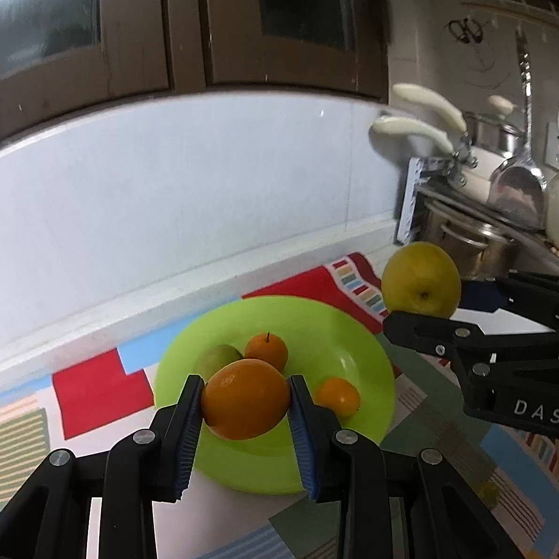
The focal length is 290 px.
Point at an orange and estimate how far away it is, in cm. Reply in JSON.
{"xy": [246, 398], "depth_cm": 10.0}
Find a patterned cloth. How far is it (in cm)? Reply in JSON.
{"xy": [223, 542], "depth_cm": 15.7}
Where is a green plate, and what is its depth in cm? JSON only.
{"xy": [324, 341], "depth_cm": 29.3}
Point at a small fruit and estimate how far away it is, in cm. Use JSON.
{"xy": [421, 277], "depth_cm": 12.3}
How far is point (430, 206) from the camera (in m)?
0.365
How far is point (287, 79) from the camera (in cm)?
29.8
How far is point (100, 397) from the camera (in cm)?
25.7
